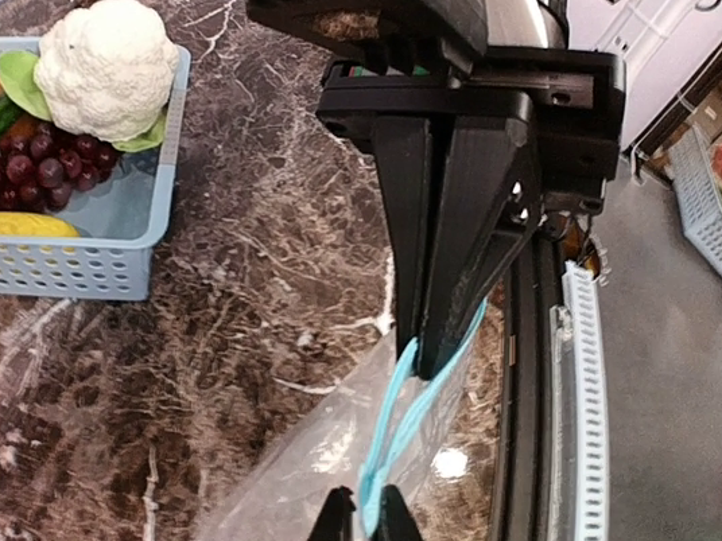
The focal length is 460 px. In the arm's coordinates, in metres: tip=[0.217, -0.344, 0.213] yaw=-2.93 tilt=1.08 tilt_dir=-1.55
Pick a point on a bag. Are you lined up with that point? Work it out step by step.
Bag: pixel (291, 494)
Going straight down, the gripper lands at: (254, 530)
Error right in the picture ≈ 0.023 m
Error up in the picture ≈ 0.026 m
Picture right, in the arm's axes = (cos(yaw), sin(yaw)) = (cos(-2.93), sin(-2.93)) = (-0.978, -0.210)
Picture up, in the arm's axes = (-sin(yaw), cos(yaw)) = (0.210, -0.978)
Move = error right × picture right + error up × picture up = 0.023 × (-0.978, -0.210) + 0.026 × (0.210, -0.978) = (-0.017, -0.030) m
New position = tip + move = (0.217, -0.344) + (-0.017, -0.030) = (0.200, -0.374) m
Distance to move = √((-0.017)² + (-0.030)²) = 0.034 m
Lined up (within 0.02 m)? 0.034 ≥ 0.02, so no
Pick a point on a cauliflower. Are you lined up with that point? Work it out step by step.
Cauliflower: pixel (107, 63)
Going straight down, the gripper lands at: (254, 530)
Error right in the picture ≈ -0.147 m
Error up in the picture ≈ 0.245 m
Picture right, in the arm's axes = (cos(yaw), sin(yaw)) = (cos(-2.93), sin(-2.93)) = (-0.978, -0.210)
Picture up, in the arm's axes = (-sin(yaw), cos(yaw)) = (0.210, -0.978)
Move = error right × picture right + error up × picture up = -0.147 × (-0.978, -0.210) + 0.245 × (0.210, -0.978) = (0.195, -0.209) m
New position = tip + move = (0.217, -0.344) + (0.195, -0.209) = (0.412, -0.553) m
Distance to move = √(0.195² + (-0.209)²) = 0.286 m
Lined up (within 0.02 m)? 0.286 ≥ 0.02, so no
